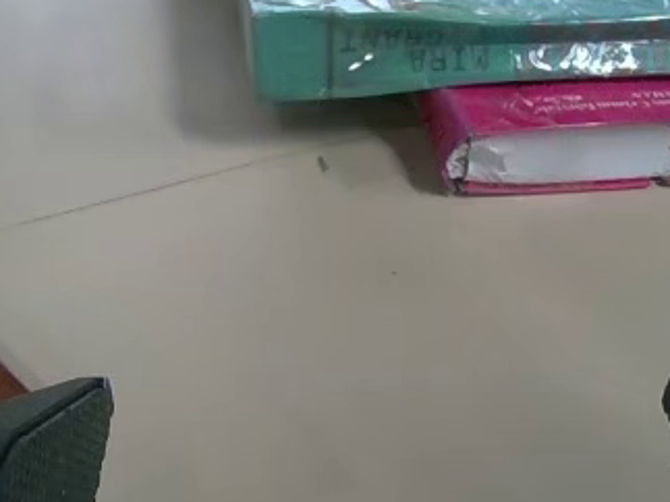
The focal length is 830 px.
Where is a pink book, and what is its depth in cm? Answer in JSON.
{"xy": [511, 140], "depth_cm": 27.3}
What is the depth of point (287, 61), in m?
0.277
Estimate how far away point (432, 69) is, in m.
0.281
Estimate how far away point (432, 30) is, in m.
0.272
